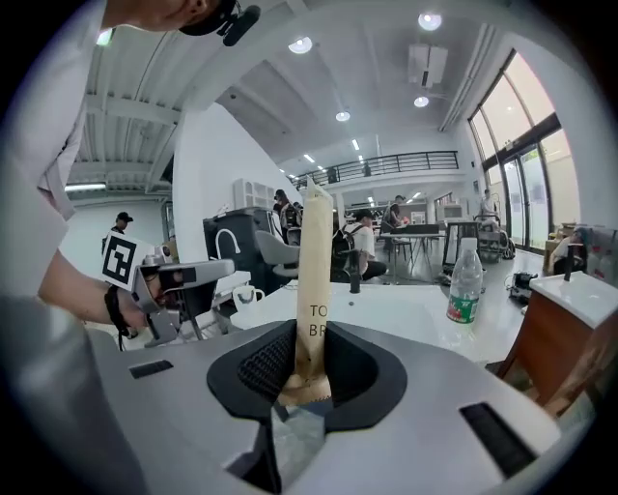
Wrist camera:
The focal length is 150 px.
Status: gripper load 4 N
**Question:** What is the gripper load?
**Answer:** The gripper load is 4 N.

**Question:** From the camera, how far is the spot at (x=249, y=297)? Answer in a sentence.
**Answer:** Its depth is about 44.3 centimeters.

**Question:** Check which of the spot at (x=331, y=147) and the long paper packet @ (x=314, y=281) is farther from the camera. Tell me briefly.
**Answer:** the spot at (x=331, y=147)

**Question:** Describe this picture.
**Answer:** A gripper holds a tan paper packet over a white table in a bright, open workshop with several people in the background.

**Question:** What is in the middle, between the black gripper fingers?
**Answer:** It is a long tan paper packet with dark printed letters.

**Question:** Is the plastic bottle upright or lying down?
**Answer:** Standing upright

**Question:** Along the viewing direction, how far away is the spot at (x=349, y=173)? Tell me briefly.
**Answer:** 582.3 centimeters from the camera.

